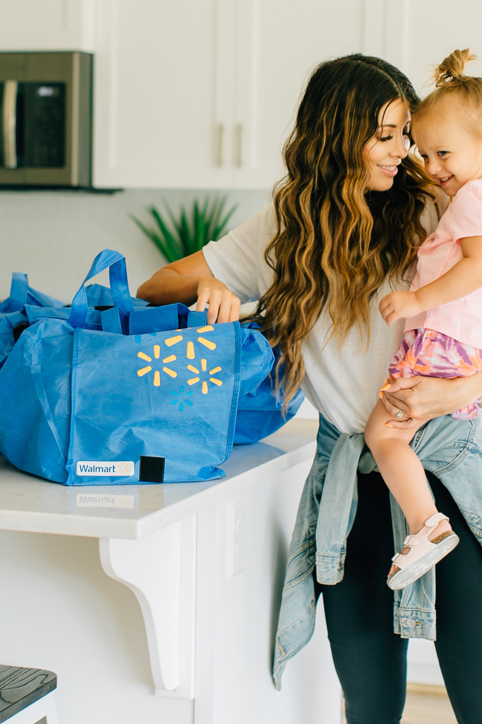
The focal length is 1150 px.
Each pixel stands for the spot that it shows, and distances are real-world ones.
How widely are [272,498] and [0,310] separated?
0.53m

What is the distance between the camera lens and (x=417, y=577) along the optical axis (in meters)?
1.61

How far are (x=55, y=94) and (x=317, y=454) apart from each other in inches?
81.0

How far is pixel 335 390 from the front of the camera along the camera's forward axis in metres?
1.76

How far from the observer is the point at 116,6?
3.53 meters

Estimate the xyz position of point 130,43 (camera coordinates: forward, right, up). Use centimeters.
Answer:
(353, -34, 100)

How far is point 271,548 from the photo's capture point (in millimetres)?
1873

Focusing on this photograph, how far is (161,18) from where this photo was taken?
11.5 feet

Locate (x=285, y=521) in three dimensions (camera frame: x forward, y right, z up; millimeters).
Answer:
(1957, 74, -266)

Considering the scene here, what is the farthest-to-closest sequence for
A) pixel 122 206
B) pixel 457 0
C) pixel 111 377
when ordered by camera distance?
1. pixel 122 206
2. pixel 457 0
3. pixel 111 377

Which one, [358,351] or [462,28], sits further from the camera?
[462,28]

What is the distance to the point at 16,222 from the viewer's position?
13.2ft

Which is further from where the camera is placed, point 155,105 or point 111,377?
point 155,105

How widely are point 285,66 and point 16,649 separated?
223cm

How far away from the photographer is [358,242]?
171 cm

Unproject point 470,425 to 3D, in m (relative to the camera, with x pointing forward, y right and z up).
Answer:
(1.72, 0.34, -0.09)

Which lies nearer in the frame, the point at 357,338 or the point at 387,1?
the point at 357,338

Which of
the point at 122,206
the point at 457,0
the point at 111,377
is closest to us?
the point at 111,377

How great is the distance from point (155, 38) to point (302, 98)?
6.29 feet

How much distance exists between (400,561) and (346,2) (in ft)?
7.32

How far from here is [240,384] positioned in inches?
63.9

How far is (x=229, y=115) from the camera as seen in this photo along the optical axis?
3496 millimetres

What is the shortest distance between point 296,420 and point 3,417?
88cm
